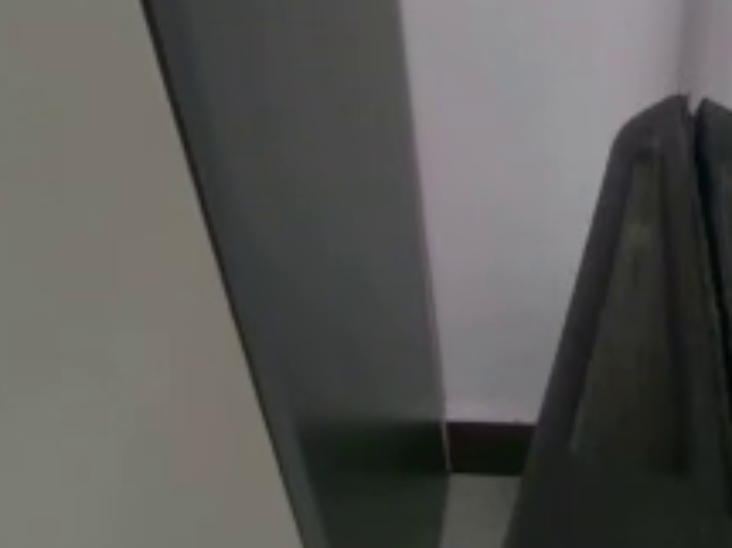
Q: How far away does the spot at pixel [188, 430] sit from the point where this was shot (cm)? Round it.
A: About 45 cm.
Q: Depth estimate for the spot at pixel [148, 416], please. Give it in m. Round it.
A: About 0.45 m.
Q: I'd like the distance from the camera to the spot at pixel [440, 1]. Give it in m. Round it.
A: About 0.57 m.
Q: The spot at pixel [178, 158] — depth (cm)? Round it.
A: About 35 cm.
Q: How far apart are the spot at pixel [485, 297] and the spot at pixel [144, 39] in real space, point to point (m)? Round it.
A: About 0.45 m.
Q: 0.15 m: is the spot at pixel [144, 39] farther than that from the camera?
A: Yep.
